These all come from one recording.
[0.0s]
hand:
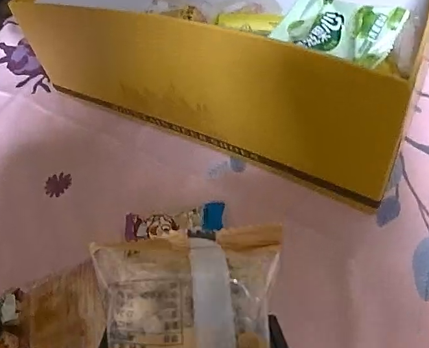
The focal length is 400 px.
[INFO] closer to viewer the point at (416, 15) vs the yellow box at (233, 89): The yellow box at (233, 89).
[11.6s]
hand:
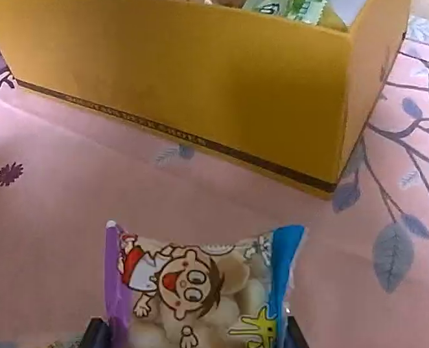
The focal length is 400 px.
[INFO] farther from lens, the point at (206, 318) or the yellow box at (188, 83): The yellow box at (188, 83).
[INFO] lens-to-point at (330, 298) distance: 0.206 meters.
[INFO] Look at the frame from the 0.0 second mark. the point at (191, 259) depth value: 0.108 meters.
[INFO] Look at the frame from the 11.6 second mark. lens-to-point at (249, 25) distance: 0.178 meters.
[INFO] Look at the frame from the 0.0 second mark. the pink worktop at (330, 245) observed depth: 0.253 meters.
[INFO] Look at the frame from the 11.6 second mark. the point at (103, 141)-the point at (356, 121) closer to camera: The point at (356, 121).
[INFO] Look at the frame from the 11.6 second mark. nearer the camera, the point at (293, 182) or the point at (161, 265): The point at (161, 265).
